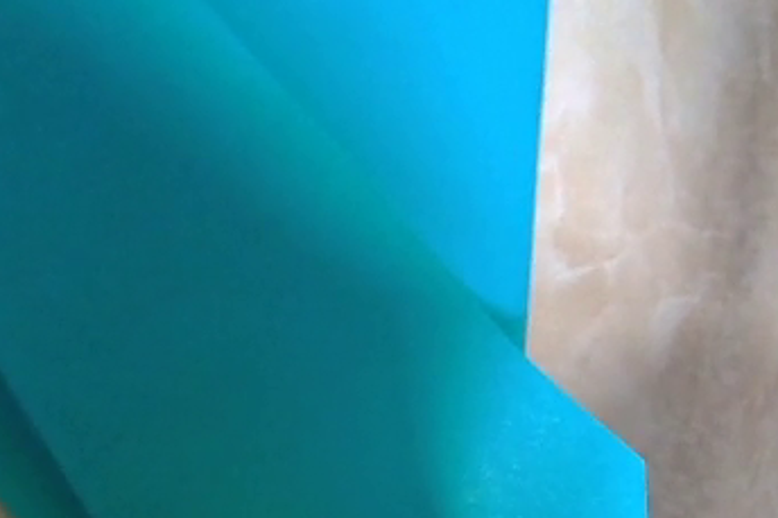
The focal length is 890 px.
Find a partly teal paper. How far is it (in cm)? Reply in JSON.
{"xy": [295, 424], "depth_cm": 8.1}
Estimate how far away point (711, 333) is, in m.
0.184
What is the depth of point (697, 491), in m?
0.195
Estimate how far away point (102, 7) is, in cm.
6.2
